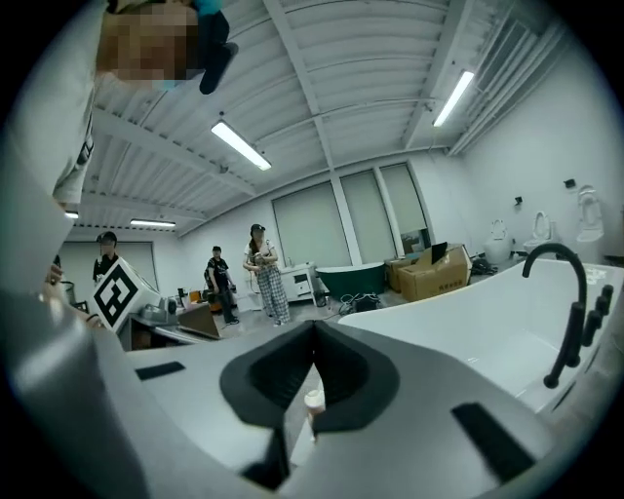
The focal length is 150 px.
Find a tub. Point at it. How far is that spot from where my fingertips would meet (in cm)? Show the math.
Where the fingertips would meet: pixel (304, 316), depth ≈ 10.7 cm
Tub: pixel (367, 278), depth ≈ 249.3 cm
Ahead = object depth - fingertip depth = 249.3 - 10.7 = 238.6 cm
Right of the fingertips ≈ 94.6 cm
Down from the fingertips ≈ 48.7 cm
Straight-line distance = sqrt(ahead^2 + right^2 + down^2) = sqrt(238.6^2 + 94.6^2 + 48.7^2) = 261.2 cm
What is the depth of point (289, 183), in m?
3.519
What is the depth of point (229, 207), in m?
3.689
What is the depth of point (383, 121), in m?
2.030
